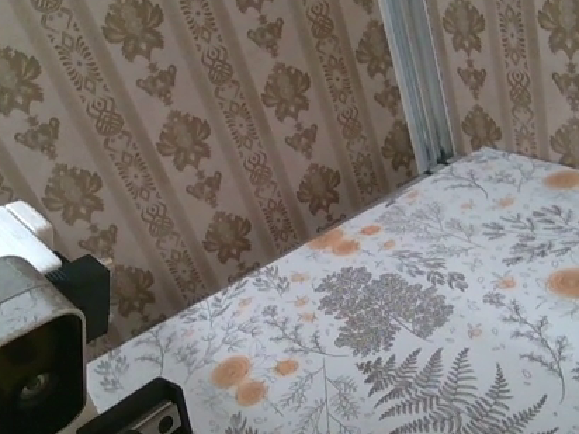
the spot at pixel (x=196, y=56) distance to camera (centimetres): 63.8
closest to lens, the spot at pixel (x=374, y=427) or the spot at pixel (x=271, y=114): spot at pixel (x=374, y=427)
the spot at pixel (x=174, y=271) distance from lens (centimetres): 69.2
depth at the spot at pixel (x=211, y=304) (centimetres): 61.3
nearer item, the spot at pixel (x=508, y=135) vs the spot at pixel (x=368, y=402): spot at pixel (x=368, y=402)
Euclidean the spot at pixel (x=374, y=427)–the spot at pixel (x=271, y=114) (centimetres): 42.4
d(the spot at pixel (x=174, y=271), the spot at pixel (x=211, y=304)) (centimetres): 10.2
